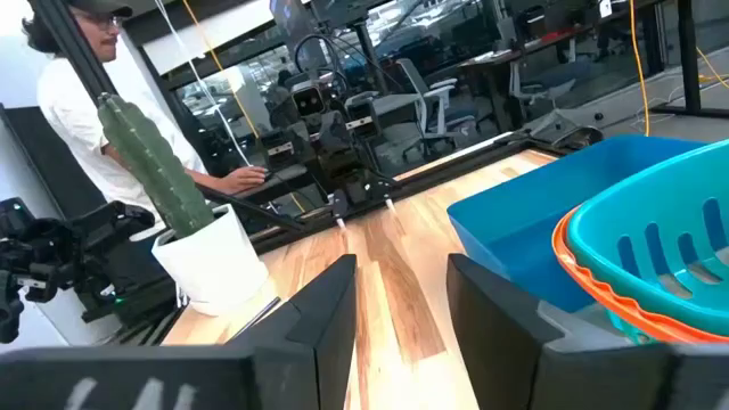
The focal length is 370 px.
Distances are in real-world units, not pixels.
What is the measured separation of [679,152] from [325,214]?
1.979 feet

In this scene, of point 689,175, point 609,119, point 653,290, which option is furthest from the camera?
point 609,119

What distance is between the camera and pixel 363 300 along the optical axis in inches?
18.50

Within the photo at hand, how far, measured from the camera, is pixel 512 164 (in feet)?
2.359

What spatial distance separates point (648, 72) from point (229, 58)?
161.12 inches

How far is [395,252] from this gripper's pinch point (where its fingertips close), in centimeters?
45.2

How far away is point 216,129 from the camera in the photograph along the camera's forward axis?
3.844m

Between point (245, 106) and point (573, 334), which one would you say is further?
point (245, 106)

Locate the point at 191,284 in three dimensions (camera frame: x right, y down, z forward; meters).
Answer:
(-0.275, 0.118, 0.565)

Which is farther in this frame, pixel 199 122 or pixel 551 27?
pixel 199 122

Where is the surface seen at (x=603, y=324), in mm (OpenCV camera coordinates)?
(193, 97, 305)

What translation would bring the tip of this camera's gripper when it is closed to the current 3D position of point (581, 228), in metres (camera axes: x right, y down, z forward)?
(0.149, -0.002, 0.169)

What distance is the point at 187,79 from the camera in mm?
3704

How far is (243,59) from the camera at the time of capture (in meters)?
3.739

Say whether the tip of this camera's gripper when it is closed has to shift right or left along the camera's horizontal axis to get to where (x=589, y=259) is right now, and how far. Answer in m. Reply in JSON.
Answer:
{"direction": "right", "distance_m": 0.133}

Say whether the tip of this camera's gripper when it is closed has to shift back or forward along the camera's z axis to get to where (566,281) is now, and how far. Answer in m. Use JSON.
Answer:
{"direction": "forward", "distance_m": 0.206}

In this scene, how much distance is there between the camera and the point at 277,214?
0.767m

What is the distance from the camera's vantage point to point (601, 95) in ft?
11.060

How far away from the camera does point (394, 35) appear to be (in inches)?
142.58

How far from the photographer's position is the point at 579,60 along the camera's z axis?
327.7 centimetres

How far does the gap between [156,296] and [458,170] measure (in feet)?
2.269

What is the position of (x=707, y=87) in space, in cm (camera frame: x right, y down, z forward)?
(283.0, -100.8, 308.3)

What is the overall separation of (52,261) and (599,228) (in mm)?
923

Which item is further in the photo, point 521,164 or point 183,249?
point 521,164

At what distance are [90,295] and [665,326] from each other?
953mm

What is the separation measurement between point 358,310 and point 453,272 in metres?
0.372

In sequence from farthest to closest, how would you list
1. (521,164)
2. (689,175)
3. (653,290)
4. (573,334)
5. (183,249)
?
1. (521,164)
2. (183,249)
3. (689,175)
4. (653,290)
5. (573,334)
